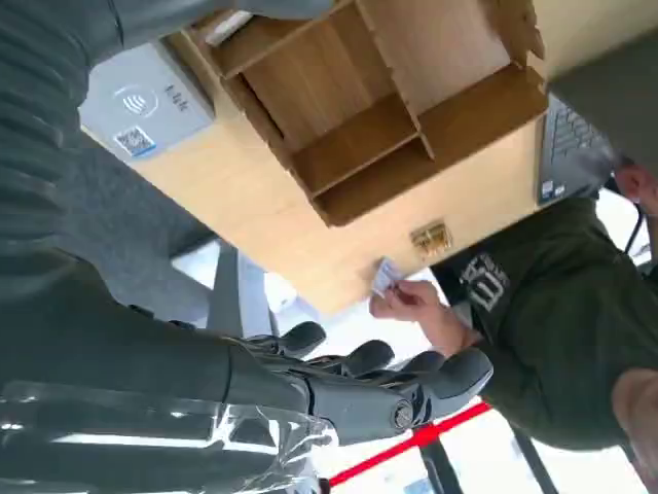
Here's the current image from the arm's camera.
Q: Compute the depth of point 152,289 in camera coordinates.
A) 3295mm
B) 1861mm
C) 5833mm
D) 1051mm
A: B
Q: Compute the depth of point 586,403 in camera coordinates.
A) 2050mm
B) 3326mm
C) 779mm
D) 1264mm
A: C
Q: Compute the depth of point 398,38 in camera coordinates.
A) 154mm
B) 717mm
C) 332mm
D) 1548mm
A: C
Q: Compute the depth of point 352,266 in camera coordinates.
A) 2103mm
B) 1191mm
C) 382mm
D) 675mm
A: D
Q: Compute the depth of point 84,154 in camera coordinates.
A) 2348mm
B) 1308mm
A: B
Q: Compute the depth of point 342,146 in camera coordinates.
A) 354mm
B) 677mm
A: A
